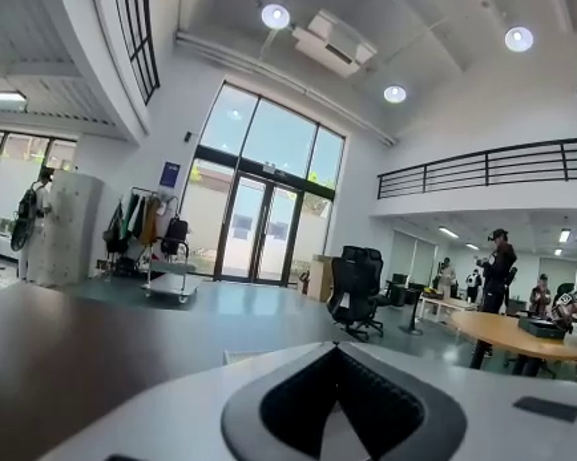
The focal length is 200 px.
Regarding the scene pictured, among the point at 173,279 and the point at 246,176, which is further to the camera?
the point at 246,176

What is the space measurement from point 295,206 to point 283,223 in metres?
0.493

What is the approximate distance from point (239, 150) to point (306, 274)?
2.918m

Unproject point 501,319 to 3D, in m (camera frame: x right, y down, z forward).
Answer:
(1.515, 0.644, 0.853)

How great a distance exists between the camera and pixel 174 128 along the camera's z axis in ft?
10.842

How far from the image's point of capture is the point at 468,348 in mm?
1750

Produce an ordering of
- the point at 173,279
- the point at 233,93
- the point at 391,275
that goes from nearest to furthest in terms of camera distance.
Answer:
the point at 173,279 → the point at 233,93 → the point at 391,275

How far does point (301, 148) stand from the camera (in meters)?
4.620

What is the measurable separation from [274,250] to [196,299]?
6.924 feet

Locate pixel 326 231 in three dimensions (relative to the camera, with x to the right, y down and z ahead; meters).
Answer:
(0.938, 0.028, 4.955)

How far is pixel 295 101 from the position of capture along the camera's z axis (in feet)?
13.899

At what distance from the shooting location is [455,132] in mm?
3193

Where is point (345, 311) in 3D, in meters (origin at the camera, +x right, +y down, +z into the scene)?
(0.533, 0.800, 1.807)

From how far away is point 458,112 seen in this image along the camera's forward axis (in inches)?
123.58

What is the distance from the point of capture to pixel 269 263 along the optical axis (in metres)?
4.419

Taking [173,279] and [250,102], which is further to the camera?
[250,102]

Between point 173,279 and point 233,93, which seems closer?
point 173,279

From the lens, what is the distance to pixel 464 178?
2931mm

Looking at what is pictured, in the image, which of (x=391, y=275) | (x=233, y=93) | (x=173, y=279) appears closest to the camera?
(x=173, y=279)

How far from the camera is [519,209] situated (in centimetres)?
191.5

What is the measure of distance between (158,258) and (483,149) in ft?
20.159

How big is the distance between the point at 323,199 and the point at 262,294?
2.690 metres

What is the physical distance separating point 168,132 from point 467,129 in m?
5.777
